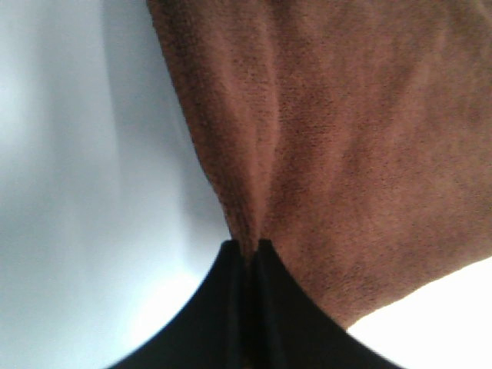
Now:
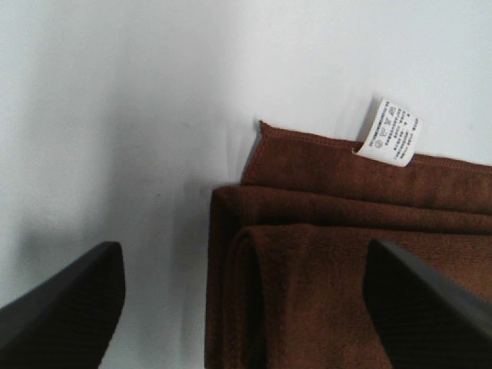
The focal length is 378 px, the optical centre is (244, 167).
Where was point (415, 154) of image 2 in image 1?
out of view
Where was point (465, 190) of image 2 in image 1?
out of view
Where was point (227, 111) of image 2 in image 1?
out of view
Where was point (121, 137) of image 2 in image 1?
out of view
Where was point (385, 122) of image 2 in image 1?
out of view
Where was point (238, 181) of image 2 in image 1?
out of view
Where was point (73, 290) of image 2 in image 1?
on the gripper
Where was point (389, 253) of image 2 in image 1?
on the gripper
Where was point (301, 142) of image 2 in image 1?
out of view
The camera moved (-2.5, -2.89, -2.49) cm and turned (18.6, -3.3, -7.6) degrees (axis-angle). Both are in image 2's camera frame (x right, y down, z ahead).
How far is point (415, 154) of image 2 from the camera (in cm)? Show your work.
In image 1: out of view, so can't triangulate
Depth by eye ≈ 20.1 cm
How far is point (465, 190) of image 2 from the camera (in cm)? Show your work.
In image 1: out of view, so can't triangulate
Depth by eye ≈ 21.3 cm
